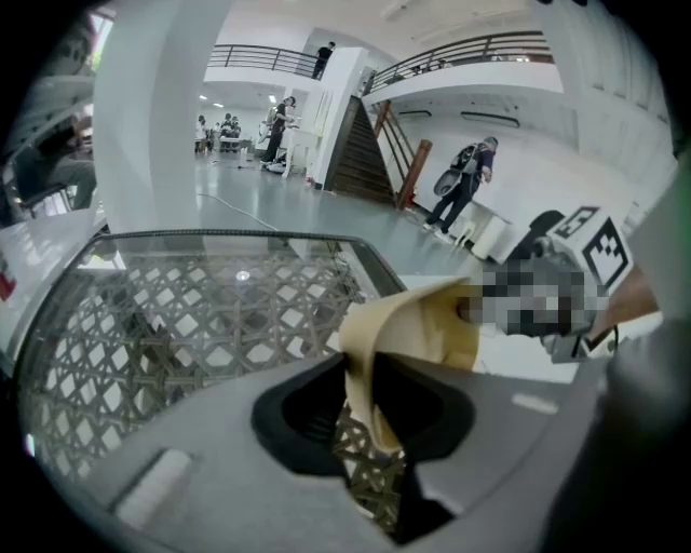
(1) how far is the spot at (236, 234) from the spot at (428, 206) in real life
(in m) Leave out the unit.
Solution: 4.141
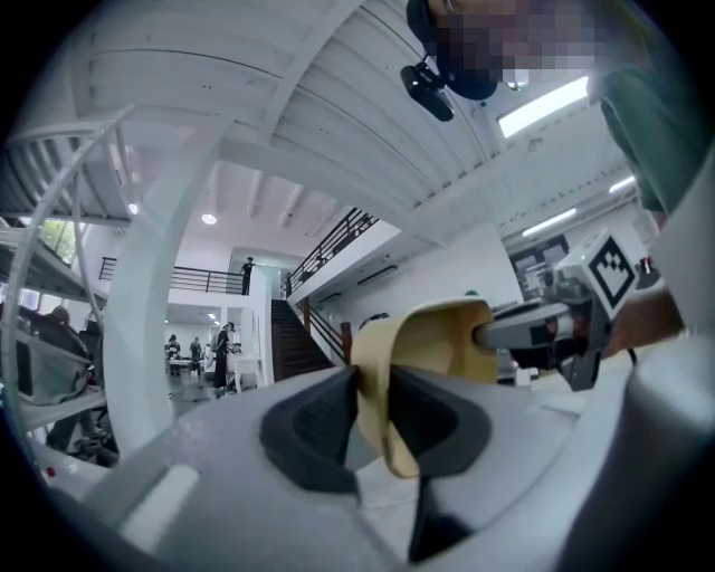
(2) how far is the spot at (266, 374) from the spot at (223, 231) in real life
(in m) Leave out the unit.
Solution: 5.584
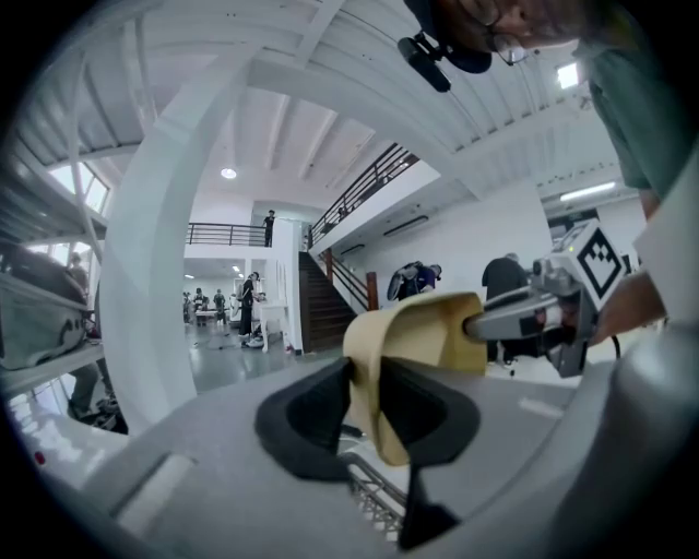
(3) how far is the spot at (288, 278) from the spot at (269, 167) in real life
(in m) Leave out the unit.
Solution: 5.230
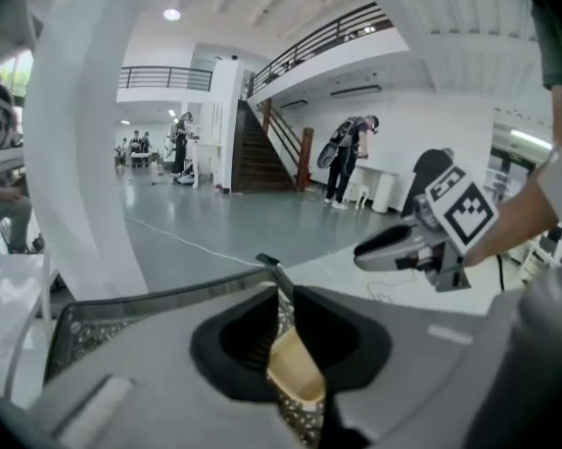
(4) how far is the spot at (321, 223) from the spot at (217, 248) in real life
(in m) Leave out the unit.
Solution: 1.146
